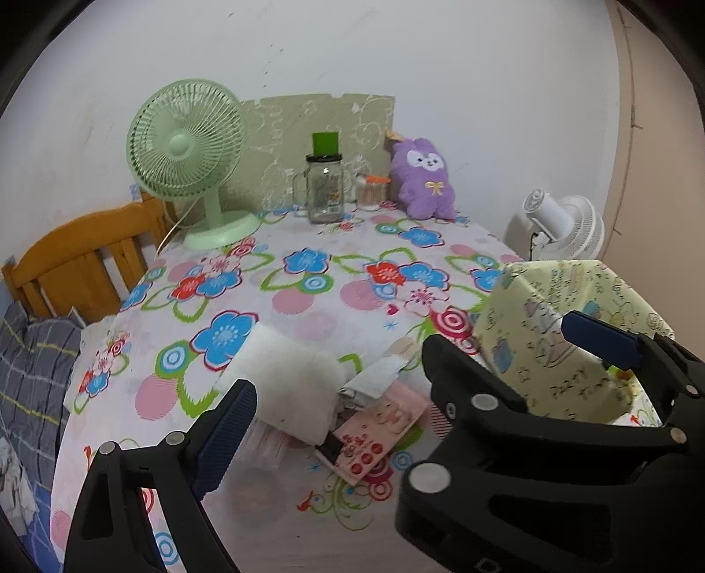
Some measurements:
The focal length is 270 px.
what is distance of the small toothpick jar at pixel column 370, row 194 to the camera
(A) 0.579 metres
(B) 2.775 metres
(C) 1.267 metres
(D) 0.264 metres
A
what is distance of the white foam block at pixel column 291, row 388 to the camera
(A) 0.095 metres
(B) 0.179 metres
B
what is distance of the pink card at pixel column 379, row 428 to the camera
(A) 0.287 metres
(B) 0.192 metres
B
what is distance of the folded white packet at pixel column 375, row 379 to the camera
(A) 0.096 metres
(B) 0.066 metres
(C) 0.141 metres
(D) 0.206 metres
D
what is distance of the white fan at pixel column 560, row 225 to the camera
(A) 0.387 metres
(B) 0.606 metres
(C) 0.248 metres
B
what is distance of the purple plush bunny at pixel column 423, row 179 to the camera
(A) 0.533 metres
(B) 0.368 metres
A
